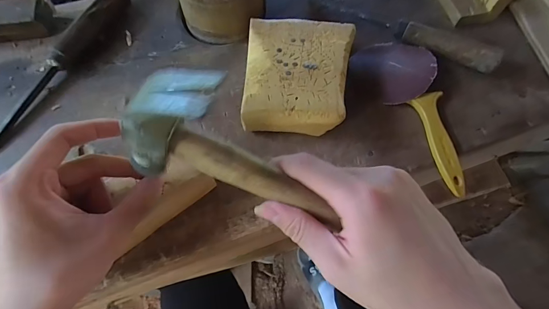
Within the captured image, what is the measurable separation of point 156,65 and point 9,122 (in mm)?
162

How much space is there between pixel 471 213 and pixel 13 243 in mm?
1172

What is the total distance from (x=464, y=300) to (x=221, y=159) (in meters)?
0.16

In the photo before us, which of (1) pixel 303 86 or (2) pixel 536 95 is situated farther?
(2) pixel 536 95

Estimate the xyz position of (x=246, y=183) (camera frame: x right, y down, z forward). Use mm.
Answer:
(-18, 19, 209)

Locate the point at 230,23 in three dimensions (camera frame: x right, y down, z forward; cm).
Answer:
(-5.0, -15.0, 37.0)

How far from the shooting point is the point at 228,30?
376 millimetres

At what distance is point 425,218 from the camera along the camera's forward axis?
0.20 metres

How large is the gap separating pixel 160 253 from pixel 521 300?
1.15 meters

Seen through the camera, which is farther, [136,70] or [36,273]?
[136,70]

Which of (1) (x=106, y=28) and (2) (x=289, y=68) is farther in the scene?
(1) (x=106, y=28)

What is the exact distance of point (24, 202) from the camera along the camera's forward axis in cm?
19.8

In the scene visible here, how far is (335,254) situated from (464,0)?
0.39 meters

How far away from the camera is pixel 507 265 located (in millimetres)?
975

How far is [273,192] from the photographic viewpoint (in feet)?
0.69

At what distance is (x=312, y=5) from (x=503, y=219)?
3.362ft

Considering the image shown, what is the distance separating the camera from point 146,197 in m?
0.24

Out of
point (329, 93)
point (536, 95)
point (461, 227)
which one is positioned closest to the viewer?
point (329, 93)

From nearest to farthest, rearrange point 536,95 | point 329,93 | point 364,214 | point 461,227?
point 364,214
point 329,93
point 536,95
point 461,227

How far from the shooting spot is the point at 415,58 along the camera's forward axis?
0.37 metres

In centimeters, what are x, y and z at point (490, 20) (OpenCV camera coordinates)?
(27.4, -16.9, 40.7)

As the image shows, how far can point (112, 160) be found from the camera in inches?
9.78

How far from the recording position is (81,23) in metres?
0.37
